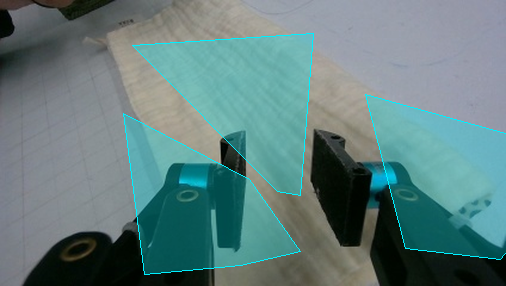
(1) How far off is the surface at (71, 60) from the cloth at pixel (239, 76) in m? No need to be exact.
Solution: 0.21
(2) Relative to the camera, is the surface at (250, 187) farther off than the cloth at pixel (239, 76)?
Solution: no
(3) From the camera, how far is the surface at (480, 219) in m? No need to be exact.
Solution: 0.12
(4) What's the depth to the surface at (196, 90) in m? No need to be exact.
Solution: 0.21
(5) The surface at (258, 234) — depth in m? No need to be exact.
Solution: 0.14
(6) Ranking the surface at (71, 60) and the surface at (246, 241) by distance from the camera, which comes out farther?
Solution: surface at (71, 60)
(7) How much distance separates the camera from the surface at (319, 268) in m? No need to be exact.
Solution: 0.12
